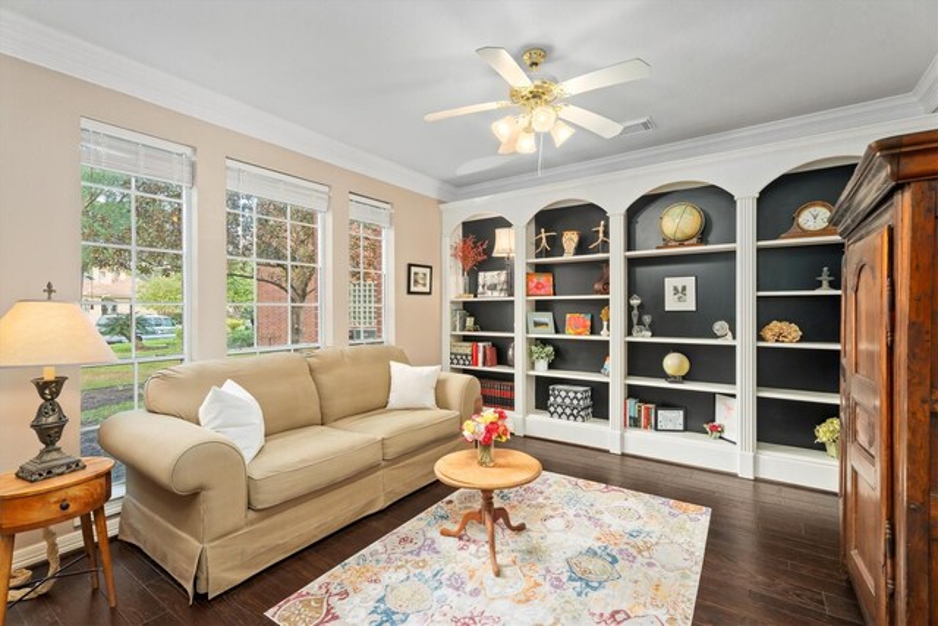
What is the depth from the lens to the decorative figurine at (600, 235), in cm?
429.3
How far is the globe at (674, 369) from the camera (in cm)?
380.6
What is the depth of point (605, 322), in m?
4.223
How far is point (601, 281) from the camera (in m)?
4.244
